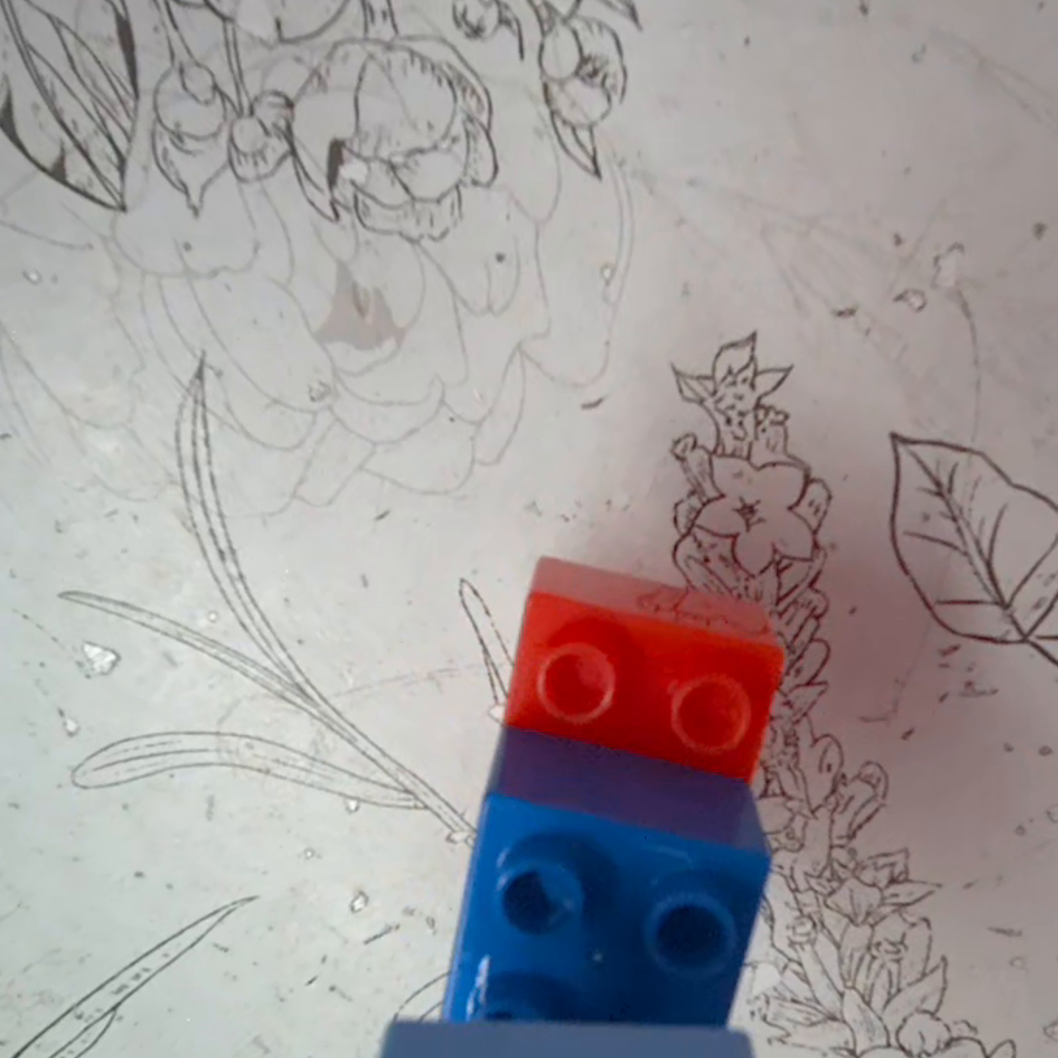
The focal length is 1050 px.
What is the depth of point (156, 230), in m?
0.170
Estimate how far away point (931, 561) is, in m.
0.179
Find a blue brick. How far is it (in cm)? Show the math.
Pixel: (619, 864)
Opposite edges: (470, 870), (751, 931)
Size in the image = √((751 - 470)² + (931 - 870)²) = 288 px
Real size ≈ 3.0 cm
Depth = focal length × real size / size in the image = 1050 × 3.0 / 288 = 10.9 cm
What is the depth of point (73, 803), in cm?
19.9
